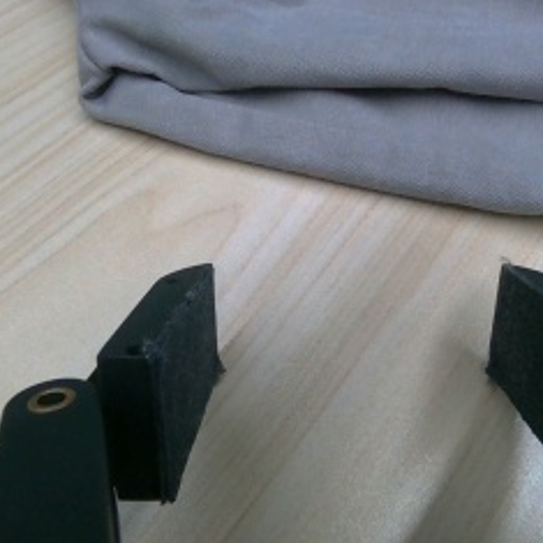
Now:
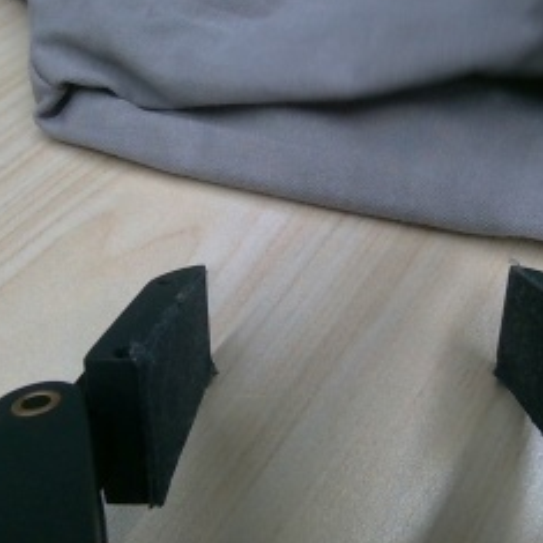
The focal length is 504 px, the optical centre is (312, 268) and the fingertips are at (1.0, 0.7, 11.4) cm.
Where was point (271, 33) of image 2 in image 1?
[310, 20]
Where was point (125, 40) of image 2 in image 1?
[174, 23]
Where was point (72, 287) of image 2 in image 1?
[118, 259]
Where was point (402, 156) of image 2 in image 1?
[436, 139]
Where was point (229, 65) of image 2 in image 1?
[280, 46]
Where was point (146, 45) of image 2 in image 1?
[195, 26]
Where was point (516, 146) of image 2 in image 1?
out of view
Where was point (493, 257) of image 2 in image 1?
[525, 238]
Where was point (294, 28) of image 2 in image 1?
[332, 16]
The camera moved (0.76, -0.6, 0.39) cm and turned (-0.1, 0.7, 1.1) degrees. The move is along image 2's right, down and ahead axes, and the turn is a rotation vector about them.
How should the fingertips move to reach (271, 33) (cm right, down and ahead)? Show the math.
Match in image 1: (310, 20)
Lens distortion: small
With the camera's turn undone = (310, 20) rotated by (0.1, -0.7, -1.1) degrees = (299, 19)
Shift in x = 299 − 271 = 28 px
Pixels from centre = 299 − 312 = -13 px
Depth = (focal length × move right − pixels from centre × move ahead) / shift = (504 × 0.76 − (-13) × 0.39) / 28 = (383.04 − (-5.07)) / 28 = 388.11 / 28 = 13.9 cm
Right of the camera = (x − centre x) × depth / focal length = (271 − 312) × 13.9 / 504 = -1.1 cm
Down from the camera = (y − centre y) × depth / focal length = (33 − 268) × 13.9 / 504 = -6.5 cm
From the fingertips = (right, down, depth) − fingertips = (-1.1, -6.5, 13.9) − (1.0, 0.7, 11.4) = (-2.1, -7.2, 2.5) cm
Would the fingertips close on that exact spot? no
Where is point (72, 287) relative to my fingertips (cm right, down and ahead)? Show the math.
Match in image 1: (118, 259)
Lens distortion: small
With the camera's turn undone = (118, 259) rotated by (0.1, -0.7, -1.1) degrees = (111, 262)
Shift in x = 111 − 72 = 39 px
Pixels from centre = 111 − 312 = -201 px
Depth = (focal length × move right − pixels from centre × move ahead) / shift = (504 × 0.76 − (-201) × 0.39) / 39 = (383.04 − (-78.39)) / 39 = 461.43 / 39 = 11.8 cm
Right of the camera = (x − centre x) × depth / focal length = (72 − 312) × 11.8 / 504 = -5.6 cm
Down from the camera = (y − centre y) × depth / focal length = (287 − 268) × 11.8 / 504 = 0.4 cm
From the fingertips = (right, down, depth) − fingertips = (-5.6, 0.4, 11.8) − (1.0, 0.7, 11.4) = (-6.6, -0.3, 0.4) cm
Would the fingertips close on that exact spot? no
